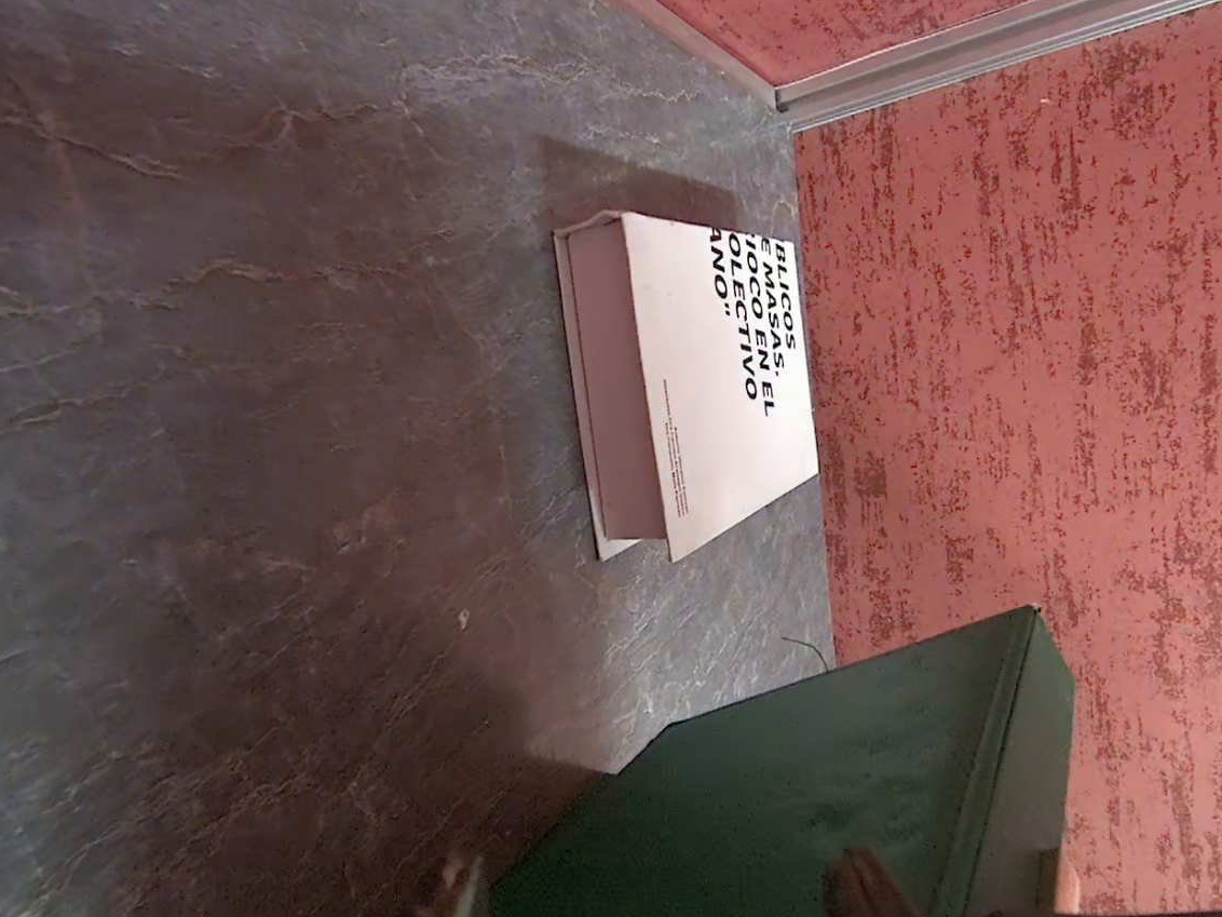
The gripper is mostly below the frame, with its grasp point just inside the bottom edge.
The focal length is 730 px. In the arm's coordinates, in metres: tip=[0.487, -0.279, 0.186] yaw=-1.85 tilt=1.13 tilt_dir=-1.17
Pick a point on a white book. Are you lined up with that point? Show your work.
White book: pixel (678, 299)
Spot straight below the gripper: (76, 738)
Gap right in the picture: about 0.225 m
Gap up in the picture: about 0.169 m
Picture right, in the arm's axes = (cos(yaw), sin(yaw)) = (cos(-1.85), sin(-1.85)) = (-0.276, -0.961)
Picture up, in the arm's axes = (-sin(yaw), cos(yaw)) = (0.961, -0.276)
Move = gap right * picture right + gap up * picture up = 0.225 * (-0.276, -0.961) + 0.169 * (0.961, -0.276) = (0.100, -0.263) m
New position = tip + move = (0.487, -0.279) + (0.100, -0.263) = (0.587, -0.542) m
Distance to move = sqrt(0.100^2 + (-0.263)^2) = 0.281 m
Lined up (within 0.02 m)? 0.281 >= 0.02, so no
